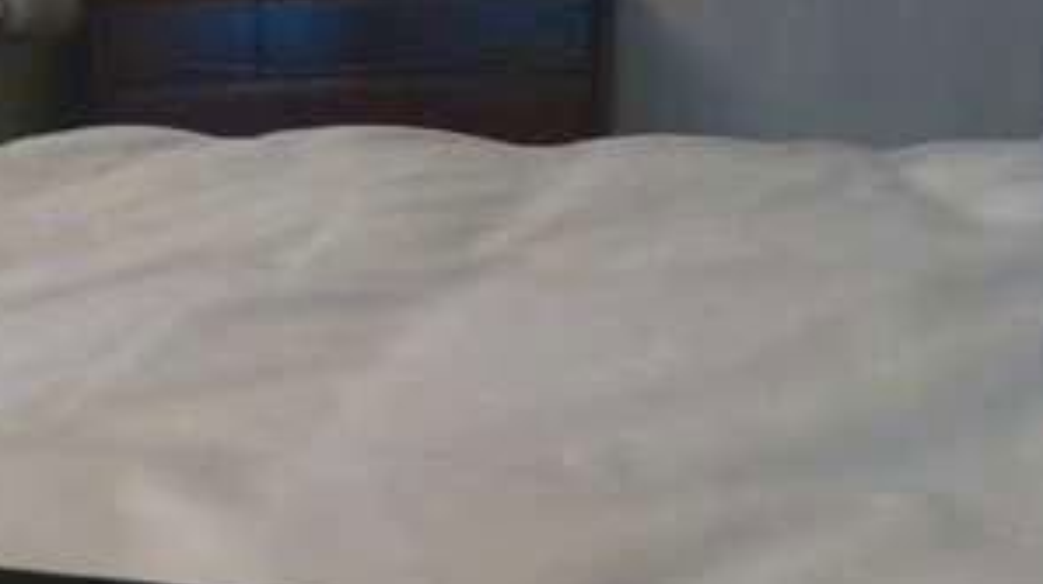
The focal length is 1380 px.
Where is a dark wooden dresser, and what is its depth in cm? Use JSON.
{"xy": [474, 50], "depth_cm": 287.2}
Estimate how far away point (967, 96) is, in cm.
317.6
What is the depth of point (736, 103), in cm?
327.6
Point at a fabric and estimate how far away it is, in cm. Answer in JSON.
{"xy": [642, 403], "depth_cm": 41.0}
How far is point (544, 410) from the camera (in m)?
0.403
